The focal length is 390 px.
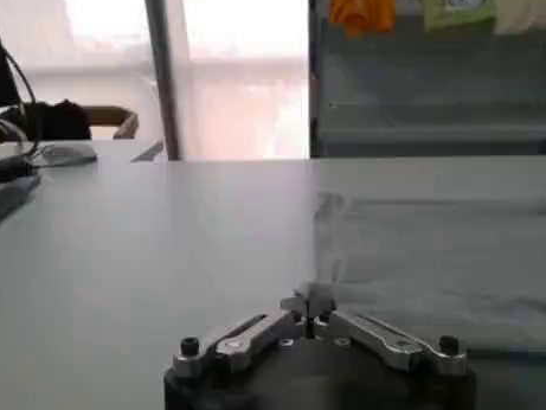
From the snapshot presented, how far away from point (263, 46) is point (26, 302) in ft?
5.179

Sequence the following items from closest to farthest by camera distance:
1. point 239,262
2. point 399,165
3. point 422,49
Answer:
point 239,262 < point 399,165 < point 422,49

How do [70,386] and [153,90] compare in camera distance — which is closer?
[70,386]

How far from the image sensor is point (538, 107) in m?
1.418

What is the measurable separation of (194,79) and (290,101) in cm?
46.1

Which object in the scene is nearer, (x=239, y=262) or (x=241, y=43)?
(x=239, y=262)

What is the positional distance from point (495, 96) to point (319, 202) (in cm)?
132.1

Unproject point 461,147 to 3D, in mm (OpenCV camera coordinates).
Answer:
(750, -228, 1531)

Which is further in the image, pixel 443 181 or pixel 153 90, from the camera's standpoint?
pixel 153 90

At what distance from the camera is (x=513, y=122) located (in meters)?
1.212

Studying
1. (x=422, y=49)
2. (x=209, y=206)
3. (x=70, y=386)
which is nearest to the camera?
(x=70, y=386)

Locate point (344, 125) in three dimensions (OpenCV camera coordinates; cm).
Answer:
(23.7, -26.5, 129.5)

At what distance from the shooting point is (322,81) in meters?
1.540

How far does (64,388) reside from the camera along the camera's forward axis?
25.7 cm

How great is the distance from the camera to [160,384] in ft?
0.839

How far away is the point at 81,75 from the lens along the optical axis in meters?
1.909

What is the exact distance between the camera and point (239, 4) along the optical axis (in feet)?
5.481

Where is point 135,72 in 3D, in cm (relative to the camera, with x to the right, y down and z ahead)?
(-65.1, -62.7, 187.1)

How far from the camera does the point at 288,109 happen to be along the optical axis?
1.791 meters

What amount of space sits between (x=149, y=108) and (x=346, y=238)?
172.0 cm

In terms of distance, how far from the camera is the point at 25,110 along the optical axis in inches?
65.01

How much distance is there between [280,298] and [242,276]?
5.2 cm

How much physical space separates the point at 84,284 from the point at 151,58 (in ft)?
5.567
